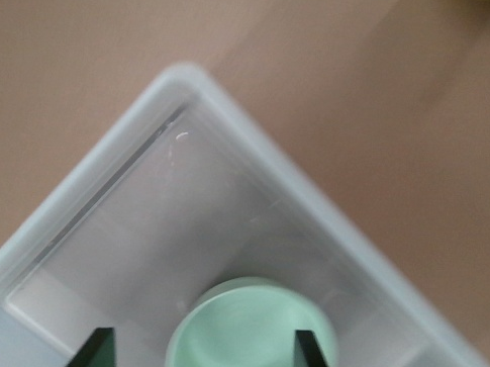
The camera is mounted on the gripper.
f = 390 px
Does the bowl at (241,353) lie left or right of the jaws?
Pretty sure it's right.
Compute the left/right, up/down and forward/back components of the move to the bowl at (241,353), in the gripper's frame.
Shift 0.8 in to the right, 3.4 in down and 6.3 in forward.
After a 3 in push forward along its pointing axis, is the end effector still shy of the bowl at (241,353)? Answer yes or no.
Yes.
